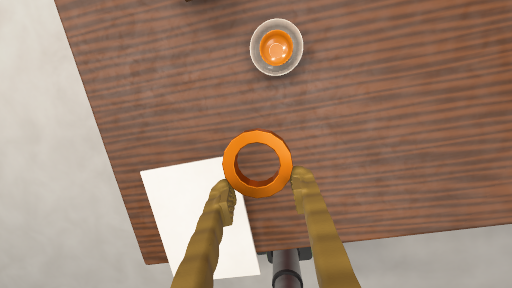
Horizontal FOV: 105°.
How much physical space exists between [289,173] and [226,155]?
0.170 ft

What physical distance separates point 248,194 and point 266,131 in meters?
0.05

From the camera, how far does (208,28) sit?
489 mm

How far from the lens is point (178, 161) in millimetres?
565

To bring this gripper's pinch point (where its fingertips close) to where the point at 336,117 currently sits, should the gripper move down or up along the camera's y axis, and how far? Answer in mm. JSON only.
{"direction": "up", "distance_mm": 104}

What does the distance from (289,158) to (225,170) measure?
0.05 meters

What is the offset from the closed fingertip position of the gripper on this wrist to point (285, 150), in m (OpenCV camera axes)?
(0.017, -0.032, -0.016)

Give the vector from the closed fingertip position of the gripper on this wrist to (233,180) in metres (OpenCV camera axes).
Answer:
(-0.024, -0.007, -0.007)

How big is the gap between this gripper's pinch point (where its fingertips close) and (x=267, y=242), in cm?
49.2

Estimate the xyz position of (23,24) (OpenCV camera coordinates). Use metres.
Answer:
(-1.771, -0.910, 1.515)

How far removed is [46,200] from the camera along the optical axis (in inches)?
71.30

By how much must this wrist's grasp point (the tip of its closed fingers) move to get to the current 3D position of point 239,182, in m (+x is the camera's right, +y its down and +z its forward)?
(-0.019, -0.006, -0.007)

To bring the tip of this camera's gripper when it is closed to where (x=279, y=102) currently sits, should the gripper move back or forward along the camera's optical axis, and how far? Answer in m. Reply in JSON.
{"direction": "forward", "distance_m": 0.338}

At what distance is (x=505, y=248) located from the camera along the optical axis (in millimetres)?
1505

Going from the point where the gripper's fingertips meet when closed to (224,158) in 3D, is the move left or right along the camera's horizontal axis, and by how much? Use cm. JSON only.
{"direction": "left", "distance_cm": 3.1}

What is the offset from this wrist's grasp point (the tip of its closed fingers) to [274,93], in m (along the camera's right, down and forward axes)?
(0.041, -0.165, 0.335)

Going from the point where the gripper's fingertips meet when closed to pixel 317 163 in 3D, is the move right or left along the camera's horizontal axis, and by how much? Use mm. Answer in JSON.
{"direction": "right", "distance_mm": 158}

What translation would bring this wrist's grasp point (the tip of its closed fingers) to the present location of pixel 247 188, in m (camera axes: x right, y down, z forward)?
(-0.013, -0.001, -0.007)

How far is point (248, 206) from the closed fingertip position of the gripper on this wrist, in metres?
0.43

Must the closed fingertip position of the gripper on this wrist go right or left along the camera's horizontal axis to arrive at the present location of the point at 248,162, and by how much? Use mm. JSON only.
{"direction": "left", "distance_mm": 26}
